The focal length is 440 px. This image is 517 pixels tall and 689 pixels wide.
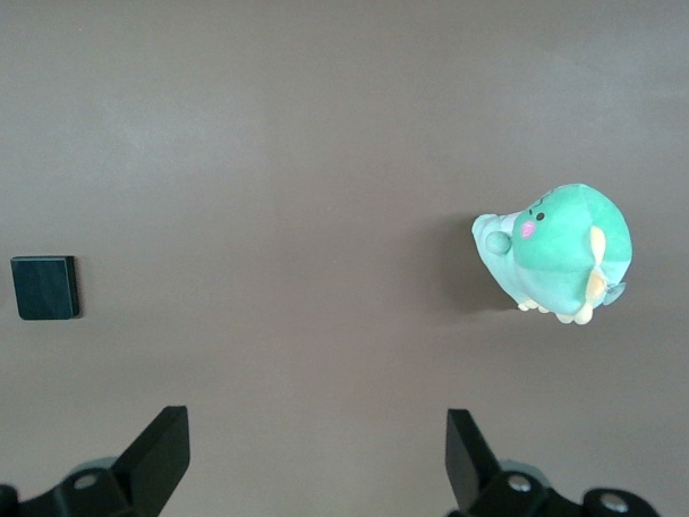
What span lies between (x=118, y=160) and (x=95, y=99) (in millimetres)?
78

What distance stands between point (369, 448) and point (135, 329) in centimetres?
36.4

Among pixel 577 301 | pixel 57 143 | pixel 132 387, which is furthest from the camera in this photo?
pixel 132 387

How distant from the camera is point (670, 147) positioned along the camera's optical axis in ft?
1.77

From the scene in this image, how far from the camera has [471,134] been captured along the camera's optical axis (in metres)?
0.55

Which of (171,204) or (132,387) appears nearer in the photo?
(171,204)

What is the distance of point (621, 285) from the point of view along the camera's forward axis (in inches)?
15.43

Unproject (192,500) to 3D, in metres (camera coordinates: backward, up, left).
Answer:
(-0.637, -0.354, 0.222)

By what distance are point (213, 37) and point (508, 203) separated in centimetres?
41.9

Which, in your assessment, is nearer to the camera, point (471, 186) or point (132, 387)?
point (471, 186)

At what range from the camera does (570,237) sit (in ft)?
1.28

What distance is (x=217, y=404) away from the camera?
2.004 feet

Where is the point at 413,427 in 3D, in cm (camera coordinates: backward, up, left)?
(-61.0, -23.7, -9.6)

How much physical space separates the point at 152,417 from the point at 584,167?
2.199 feet

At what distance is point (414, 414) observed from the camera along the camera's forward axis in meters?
0.61

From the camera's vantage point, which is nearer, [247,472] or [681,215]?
[681,215]

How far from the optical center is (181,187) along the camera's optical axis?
564 mm

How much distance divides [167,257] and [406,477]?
17.83 inches

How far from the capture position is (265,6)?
0.53 m

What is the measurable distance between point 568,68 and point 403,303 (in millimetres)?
355

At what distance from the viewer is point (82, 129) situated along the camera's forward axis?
55.5 cm

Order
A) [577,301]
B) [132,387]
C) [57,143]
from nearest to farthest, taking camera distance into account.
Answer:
[577,301] → [57,143] → [132,387]

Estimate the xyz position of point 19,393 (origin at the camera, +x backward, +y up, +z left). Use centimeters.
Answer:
(-61.5, -19.0, 45.5)
